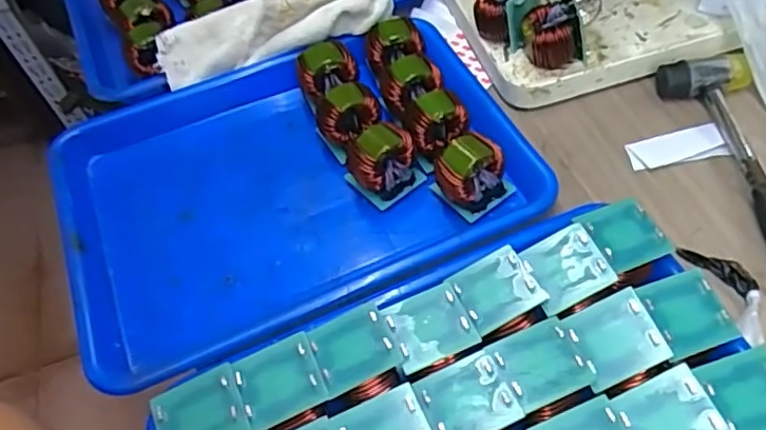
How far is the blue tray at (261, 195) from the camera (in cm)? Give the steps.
Endpoints: (78, 349), (552, 169)
Real size ~ 38.4 cm
Size in the image = sqrt((552 - 78)**2 + (349 - 169)**2) = 507 px
Focal length ~ 650 px
Depth = focal length * real size / size in the image = 650 * 38.4 / 507 = 49.2 cm
